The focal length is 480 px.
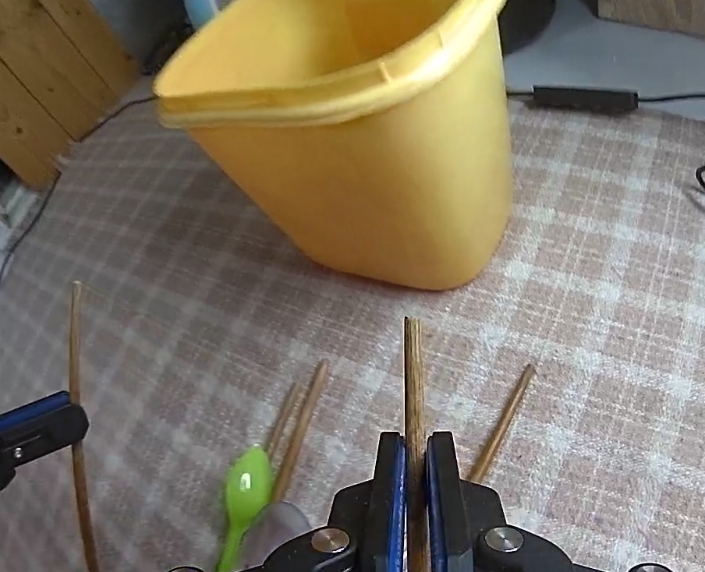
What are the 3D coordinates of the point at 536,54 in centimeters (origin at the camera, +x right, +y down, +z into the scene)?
(13.8, -18.6, 32.7)

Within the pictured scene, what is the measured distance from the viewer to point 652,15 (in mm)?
297

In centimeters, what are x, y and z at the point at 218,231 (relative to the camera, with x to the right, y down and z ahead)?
(-9.8, -4.0, 34.2)

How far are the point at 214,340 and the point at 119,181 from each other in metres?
0.275

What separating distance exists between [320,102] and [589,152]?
19.6cm

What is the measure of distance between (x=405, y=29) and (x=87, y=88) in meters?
0.563

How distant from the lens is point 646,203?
22.6cm

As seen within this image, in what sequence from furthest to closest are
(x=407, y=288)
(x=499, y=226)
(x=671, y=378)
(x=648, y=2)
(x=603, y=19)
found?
(x=603, y=19), (x=648, y=2), (x=407, y=288), (x=499, y=226), (x=671, y=378)

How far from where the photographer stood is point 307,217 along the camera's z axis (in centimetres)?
22.4

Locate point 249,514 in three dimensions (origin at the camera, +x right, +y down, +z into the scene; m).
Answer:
(-0.052, 0.108, 0.209)

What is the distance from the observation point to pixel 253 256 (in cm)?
31.4

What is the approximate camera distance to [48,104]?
530 mm

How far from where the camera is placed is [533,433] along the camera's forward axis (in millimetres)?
192

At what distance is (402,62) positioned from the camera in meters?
0.129

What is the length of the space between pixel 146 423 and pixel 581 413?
25.3cm

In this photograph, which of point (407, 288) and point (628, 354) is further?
point (407, 288)

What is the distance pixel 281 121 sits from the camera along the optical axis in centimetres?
14.7

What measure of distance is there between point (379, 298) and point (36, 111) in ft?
1.886

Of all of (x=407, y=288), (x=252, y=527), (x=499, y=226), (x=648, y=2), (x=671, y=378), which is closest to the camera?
(x=671, y=378)

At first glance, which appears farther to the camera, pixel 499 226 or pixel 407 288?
pixel 407 288

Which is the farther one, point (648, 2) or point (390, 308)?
point (648, 2)

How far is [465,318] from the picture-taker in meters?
0.234

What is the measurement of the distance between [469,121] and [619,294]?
0.381ft
